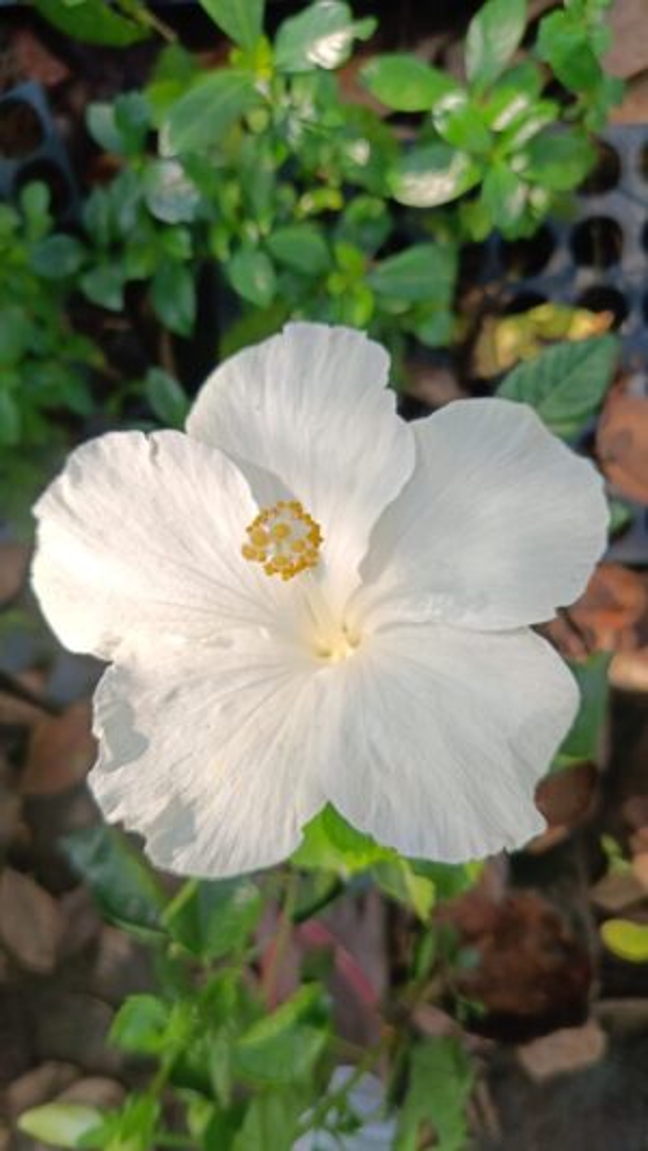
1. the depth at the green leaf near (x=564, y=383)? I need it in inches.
That's 19.0 in.
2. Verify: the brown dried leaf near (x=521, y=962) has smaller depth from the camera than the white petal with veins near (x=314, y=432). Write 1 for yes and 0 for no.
0
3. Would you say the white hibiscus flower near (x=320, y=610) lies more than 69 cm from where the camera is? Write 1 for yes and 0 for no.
0
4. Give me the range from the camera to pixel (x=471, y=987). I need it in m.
It's roughly 0.565 m from the lens.
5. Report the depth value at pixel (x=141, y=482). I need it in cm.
It's about 41.9 cm away.
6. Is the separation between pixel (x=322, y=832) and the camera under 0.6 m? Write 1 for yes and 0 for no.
1
